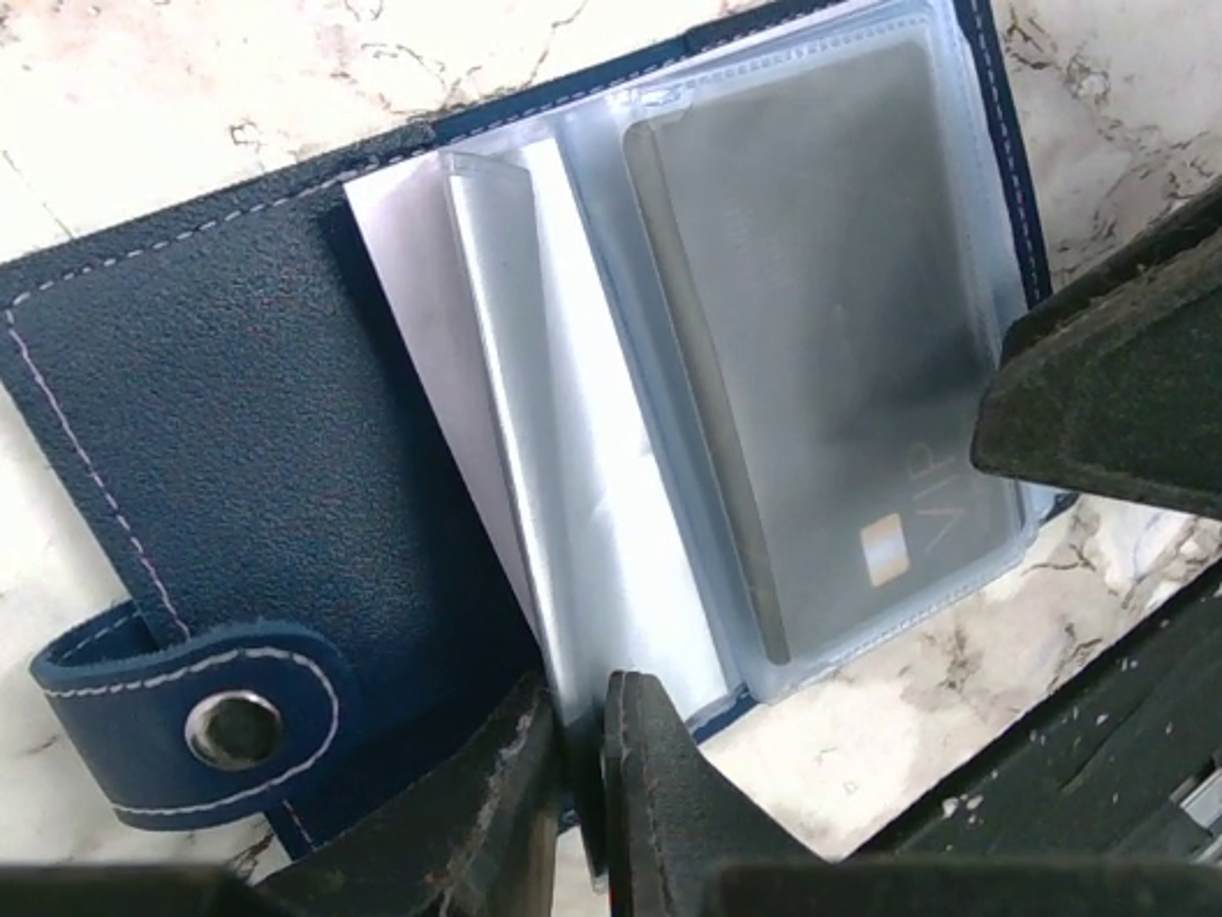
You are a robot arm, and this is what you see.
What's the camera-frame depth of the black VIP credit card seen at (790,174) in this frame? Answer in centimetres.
14.7 cm
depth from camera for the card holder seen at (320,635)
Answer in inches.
5.1 in
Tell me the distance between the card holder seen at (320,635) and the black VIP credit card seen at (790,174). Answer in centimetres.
9.3 cm
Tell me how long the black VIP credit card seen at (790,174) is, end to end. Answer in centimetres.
8.4 cm
